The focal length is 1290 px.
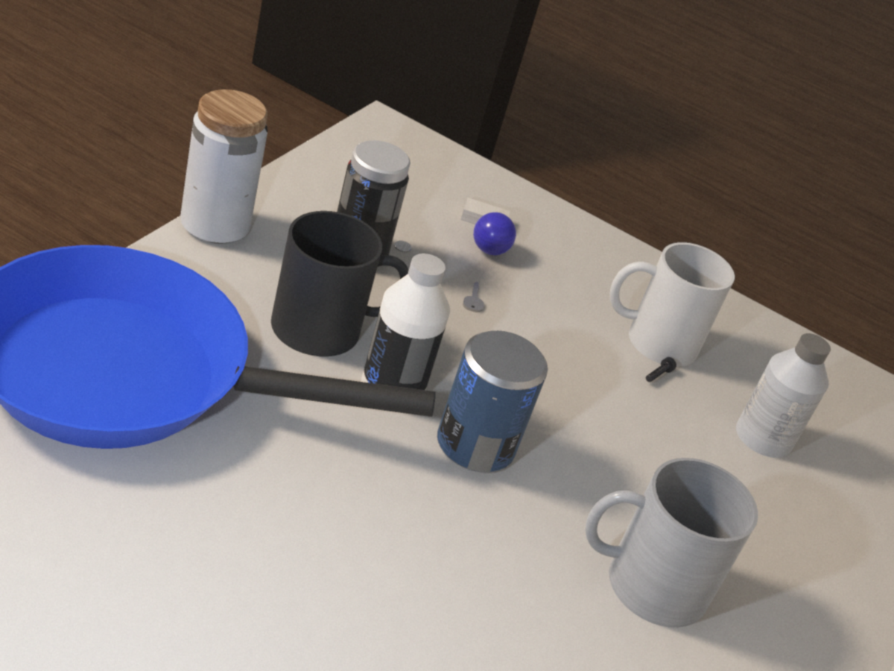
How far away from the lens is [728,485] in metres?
1.06

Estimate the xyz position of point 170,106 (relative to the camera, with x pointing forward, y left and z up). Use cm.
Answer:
(262.5, 56.3, 46.6)

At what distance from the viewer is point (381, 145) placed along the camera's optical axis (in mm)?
1290

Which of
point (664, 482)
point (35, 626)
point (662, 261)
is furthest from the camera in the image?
point (662, 261)

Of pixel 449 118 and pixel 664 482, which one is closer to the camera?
pixel 664 482

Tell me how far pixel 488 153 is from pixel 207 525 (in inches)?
71.30

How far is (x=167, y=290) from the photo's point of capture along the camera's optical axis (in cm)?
119.4

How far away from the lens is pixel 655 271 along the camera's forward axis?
1.30m

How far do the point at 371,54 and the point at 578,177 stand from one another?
523mm

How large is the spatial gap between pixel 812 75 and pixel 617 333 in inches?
95.63

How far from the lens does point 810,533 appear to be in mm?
1187

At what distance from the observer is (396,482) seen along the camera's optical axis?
1110 mm

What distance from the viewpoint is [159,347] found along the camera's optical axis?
1160 mm

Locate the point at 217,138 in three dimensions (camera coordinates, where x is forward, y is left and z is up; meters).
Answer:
(1.221, 0.218, 0.187)

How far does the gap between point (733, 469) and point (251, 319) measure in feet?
1.58

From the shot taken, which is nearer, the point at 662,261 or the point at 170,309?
the point at 170,309

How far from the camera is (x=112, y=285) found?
3.912ft
